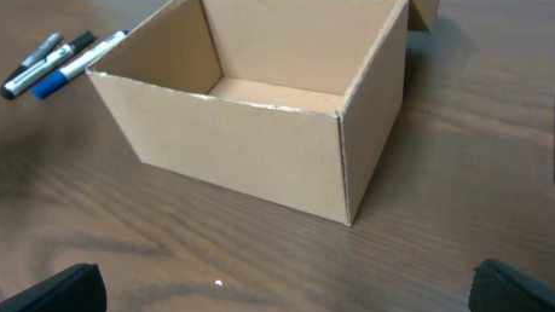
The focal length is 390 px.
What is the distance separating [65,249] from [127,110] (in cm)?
11.4

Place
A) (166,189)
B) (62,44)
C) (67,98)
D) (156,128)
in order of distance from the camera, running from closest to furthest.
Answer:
(156,128) < (166,189) < (67,98) < (62,44)

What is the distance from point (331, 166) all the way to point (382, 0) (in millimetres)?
135

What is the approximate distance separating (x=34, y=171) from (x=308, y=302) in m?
0.283

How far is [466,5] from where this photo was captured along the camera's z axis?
432mm

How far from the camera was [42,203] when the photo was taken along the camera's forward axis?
0.331 metres

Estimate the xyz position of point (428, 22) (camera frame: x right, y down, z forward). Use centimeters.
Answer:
(13.6, -12.0, 34.8)

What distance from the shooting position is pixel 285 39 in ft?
1.118

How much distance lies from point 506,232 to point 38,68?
515 mm

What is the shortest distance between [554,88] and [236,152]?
0.884ft

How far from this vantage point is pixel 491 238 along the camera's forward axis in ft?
0.787

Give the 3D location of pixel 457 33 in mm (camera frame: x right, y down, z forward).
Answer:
(186, -127, 398)

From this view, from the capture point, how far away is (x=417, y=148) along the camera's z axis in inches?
11.85

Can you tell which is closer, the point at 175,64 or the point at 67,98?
the point at 175,64

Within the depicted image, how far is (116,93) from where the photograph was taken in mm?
268

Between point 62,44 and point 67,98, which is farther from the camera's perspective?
point 62,44

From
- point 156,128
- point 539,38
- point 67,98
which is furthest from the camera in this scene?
point 67,98

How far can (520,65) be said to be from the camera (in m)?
0.346

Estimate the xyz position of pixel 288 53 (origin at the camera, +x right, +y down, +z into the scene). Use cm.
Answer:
(1.0, -9.2, 35.1)

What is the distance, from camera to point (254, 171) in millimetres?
263

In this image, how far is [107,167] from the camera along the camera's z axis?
1.140 ft

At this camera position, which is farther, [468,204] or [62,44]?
[62,44]

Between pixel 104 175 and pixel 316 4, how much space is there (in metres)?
0.228
